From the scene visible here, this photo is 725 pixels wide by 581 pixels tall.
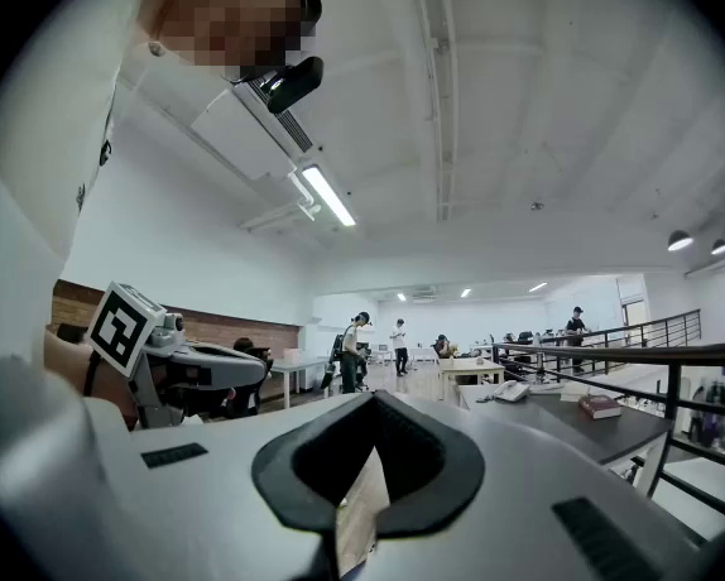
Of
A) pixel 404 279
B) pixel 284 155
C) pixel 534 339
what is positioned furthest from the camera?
pixel 404 279

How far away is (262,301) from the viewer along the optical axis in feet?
9.869

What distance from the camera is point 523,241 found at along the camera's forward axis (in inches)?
111.29

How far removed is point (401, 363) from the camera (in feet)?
17.607

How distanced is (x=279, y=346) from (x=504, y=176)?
481.4cm

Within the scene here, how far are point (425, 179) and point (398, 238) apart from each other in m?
1.317

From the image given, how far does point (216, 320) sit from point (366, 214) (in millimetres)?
3010

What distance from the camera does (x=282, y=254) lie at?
346.6 centimetres

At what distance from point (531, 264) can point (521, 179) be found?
1.511 metres

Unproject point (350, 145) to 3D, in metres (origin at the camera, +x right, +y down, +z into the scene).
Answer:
(-0.171, -1.808, 2.075)

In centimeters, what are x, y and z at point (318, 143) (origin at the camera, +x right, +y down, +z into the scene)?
(-55.8, -182.0, 202.3)

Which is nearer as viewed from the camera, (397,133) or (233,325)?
(397,133)

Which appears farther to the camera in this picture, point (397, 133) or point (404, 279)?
point (404, 279)

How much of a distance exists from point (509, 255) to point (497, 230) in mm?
540

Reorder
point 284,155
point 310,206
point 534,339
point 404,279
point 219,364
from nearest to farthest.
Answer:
point 219,364, point 534,339, point 284,155, point 310,206, point 404,279

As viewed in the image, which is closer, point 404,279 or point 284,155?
point 284,155

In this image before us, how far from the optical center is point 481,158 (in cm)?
209.7

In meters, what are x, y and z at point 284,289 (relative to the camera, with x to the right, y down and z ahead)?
(-1.465, -0.018, 3.477)

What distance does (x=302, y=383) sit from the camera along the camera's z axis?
3608 mm

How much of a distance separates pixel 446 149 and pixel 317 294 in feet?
11.221

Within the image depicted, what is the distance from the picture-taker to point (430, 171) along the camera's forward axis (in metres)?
2.329

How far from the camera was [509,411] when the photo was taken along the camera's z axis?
73.7 cm

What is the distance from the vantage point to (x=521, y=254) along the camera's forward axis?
9.276 feet
